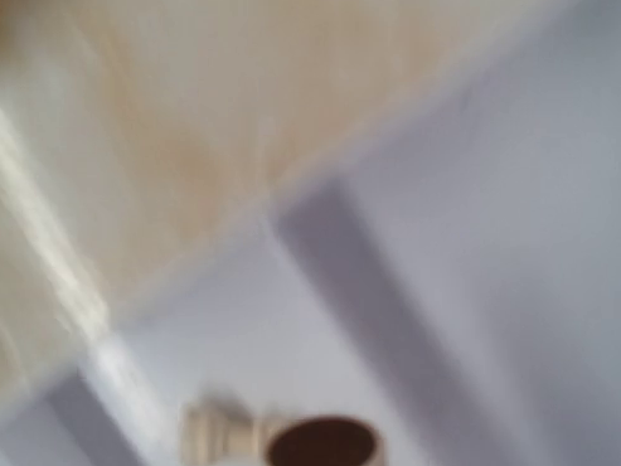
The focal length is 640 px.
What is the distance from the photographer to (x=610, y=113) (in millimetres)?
145

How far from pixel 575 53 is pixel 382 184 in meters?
0.06

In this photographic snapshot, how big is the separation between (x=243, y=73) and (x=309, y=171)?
28 millimetres

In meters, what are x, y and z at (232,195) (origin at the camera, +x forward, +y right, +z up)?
(0.153, -0.019, 0.009)

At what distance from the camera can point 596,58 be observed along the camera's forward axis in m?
0.14

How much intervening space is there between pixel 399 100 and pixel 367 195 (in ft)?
0.08

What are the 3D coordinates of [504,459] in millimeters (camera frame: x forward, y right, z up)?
(155, 49, -58)

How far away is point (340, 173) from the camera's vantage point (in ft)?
0.49

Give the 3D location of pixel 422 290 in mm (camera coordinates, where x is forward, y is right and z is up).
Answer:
(151, 27, -14)

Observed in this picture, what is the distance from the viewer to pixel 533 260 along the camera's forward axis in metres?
0.15

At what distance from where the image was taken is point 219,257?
0.504 feet

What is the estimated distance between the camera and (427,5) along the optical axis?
0.478 feet

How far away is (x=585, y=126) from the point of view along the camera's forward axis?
5.74 inches

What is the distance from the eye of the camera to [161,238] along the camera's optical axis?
0.16 meters

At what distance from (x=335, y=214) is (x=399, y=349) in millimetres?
36

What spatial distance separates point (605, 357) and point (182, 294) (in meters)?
0.11

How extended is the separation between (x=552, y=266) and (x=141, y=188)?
102mm

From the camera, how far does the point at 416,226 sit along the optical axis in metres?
0.15
